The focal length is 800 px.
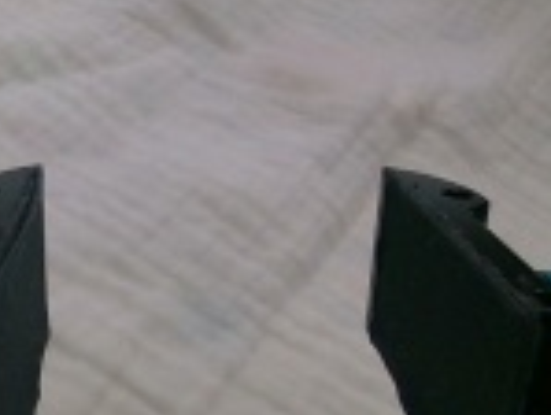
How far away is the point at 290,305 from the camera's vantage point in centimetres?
21.1

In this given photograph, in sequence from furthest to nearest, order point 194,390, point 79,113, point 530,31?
point 530,31 > point 79,113 > point 194,390

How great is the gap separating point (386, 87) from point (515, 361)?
0.203 meters

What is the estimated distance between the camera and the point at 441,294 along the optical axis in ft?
0.302

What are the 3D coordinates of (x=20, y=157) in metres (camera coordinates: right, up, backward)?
(-0.072, 0.014, -0.217)

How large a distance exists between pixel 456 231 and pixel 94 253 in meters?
0.131

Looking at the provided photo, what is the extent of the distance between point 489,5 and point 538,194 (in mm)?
94

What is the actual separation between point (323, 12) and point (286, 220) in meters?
0.098

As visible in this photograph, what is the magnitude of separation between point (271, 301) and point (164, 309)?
28 millimetres

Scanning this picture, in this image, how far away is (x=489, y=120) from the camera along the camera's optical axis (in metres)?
0.276

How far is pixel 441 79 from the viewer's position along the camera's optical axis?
0.284m

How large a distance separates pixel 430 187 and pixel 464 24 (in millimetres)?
219

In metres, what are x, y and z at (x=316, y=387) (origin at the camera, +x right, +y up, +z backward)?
(0.009, -0.043, -0.199)

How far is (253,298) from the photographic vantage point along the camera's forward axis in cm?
20.9

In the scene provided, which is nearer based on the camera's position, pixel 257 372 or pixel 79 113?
pixel 257 372

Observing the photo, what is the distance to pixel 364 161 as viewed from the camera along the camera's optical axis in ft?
0.821

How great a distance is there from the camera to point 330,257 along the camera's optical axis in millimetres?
224

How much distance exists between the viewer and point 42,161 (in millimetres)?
218

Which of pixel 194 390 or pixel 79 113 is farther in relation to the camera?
pixel 79 113

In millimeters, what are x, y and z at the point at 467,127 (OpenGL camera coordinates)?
(60, 26, -272)

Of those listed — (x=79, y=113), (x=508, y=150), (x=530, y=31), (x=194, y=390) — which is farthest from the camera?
(x=530, y=31)

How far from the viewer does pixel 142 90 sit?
0.245m
